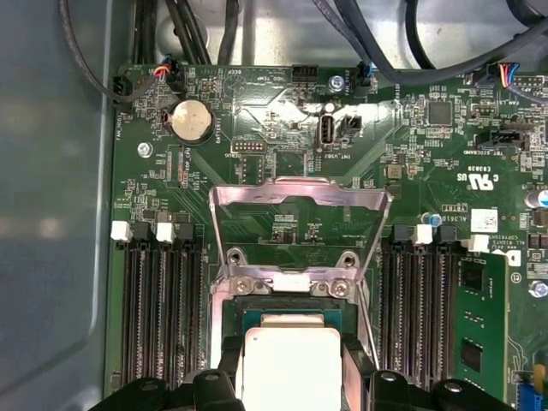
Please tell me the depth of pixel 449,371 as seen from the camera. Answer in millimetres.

158 millimetres

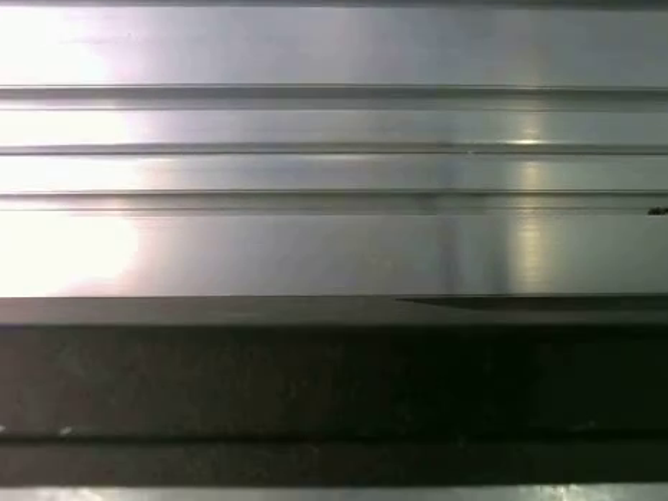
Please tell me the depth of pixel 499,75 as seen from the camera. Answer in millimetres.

220 millimetres

